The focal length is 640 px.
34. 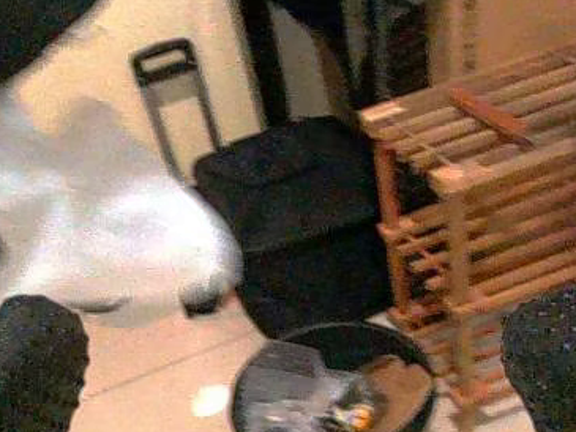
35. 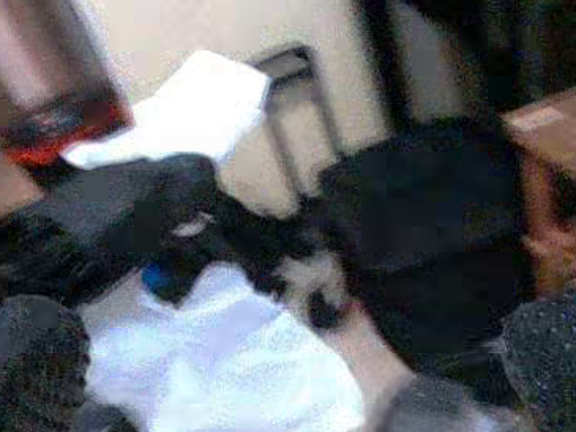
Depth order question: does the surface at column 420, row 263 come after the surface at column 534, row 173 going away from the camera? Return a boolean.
True
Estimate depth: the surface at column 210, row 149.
About 20.6 centimeters.
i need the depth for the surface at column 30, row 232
About 15.0 centimeters.
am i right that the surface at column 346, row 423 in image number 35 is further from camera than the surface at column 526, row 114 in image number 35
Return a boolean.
False
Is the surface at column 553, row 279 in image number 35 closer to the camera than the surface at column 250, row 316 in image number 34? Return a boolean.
True
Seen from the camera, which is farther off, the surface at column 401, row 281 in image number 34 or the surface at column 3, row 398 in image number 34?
The surface at column 401, row 281 in image number 34.
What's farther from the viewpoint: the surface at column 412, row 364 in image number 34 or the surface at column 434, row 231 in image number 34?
The surface at column 434, row 231 in image number 34.
